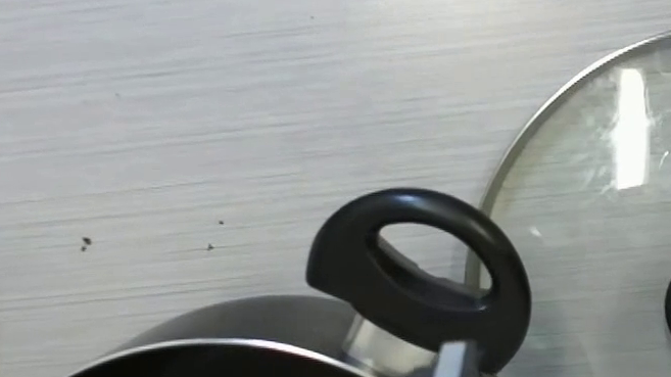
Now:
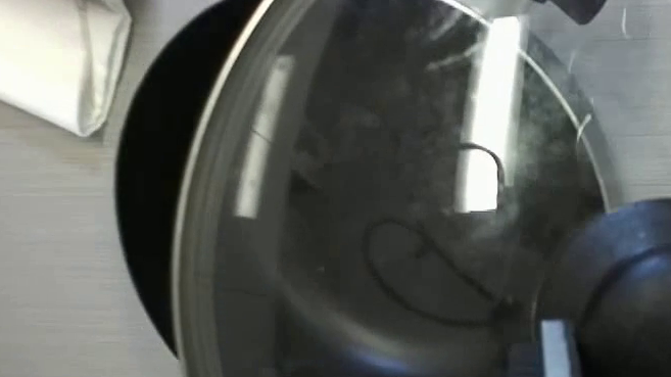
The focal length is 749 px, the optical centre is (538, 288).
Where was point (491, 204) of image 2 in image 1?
out of view
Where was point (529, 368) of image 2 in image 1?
moved
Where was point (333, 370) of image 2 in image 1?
out of view
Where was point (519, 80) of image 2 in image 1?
out of view
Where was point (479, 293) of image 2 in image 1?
out of view
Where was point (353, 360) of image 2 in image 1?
out of view
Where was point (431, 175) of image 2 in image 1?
out of view
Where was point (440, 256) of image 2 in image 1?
out of view
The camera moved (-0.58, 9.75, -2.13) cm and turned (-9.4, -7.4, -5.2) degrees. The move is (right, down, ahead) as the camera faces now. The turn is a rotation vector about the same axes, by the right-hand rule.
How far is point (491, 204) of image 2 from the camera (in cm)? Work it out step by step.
In image 1: out of view, so can't triangulate
Estimated depth ≈ 20.9 cm
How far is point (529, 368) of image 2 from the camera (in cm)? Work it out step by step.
In image 1: it moved, so can't triangulate
Estimated depth ≈ 14.8 cm
